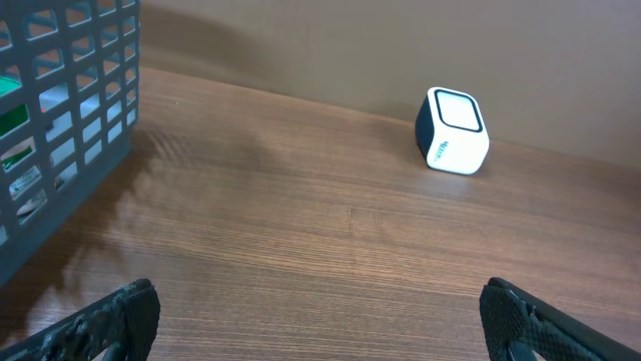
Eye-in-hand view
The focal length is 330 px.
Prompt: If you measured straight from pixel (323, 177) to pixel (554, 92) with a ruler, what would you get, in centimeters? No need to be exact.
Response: My estimate is 48 centimeters.

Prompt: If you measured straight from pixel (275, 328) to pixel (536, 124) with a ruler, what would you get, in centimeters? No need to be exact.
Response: My estimate is 63 centimeters.

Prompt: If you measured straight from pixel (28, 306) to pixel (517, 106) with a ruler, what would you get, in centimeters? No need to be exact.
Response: My estimate is 72 centimeters.

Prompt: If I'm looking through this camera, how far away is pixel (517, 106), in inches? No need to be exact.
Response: The depth is 24 inches.

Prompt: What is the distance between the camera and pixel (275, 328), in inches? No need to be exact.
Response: That's 10 inches.

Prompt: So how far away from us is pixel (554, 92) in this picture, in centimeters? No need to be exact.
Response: Depth: 58 centimeters.

